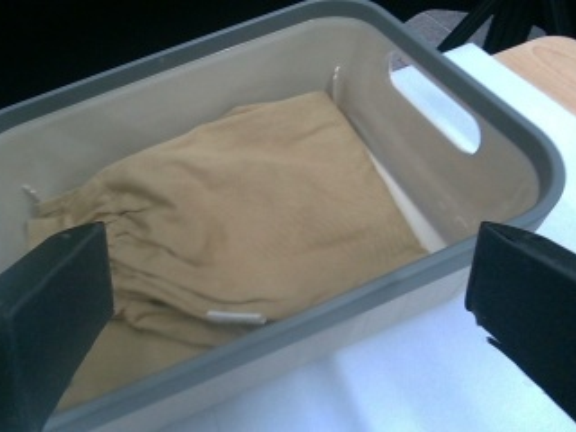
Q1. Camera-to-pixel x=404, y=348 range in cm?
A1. 20.9

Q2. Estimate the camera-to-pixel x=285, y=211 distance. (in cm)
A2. 23.3

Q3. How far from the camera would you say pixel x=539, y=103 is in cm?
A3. 30.4

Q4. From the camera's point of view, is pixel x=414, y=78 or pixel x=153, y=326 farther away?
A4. pixel x=414, y=78

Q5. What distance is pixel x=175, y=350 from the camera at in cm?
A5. 20.2

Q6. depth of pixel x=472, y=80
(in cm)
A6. 19.4

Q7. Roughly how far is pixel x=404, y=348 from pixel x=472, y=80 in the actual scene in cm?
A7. 13.7

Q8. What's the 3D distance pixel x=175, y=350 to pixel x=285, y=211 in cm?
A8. 9.9

